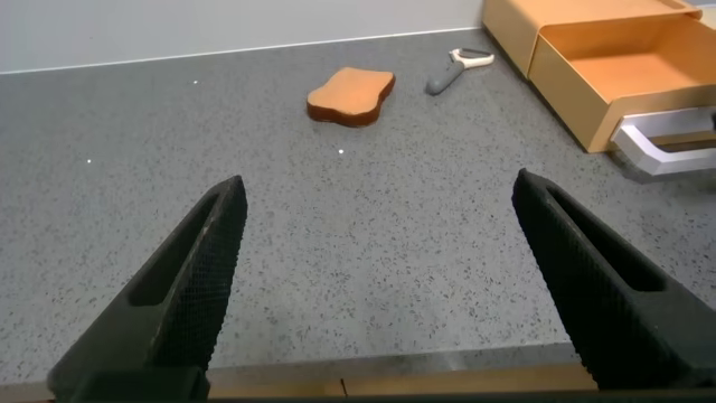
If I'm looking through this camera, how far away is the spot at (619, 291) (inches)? Estimated at 2.9 in.
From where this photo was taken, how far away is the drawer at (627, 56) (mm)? Roughly 484 mm from the viewpoint.
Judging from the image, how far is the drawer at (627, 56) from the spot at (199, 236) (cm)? Approximately 60.6 cm.
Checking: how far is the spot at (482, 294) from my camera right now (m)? Roughly 0.276 m from the viewpoint.
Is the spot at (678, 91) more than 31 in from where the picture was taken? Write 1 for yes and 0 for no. 0
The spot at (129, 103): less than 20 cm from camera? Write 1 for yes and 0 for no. 0
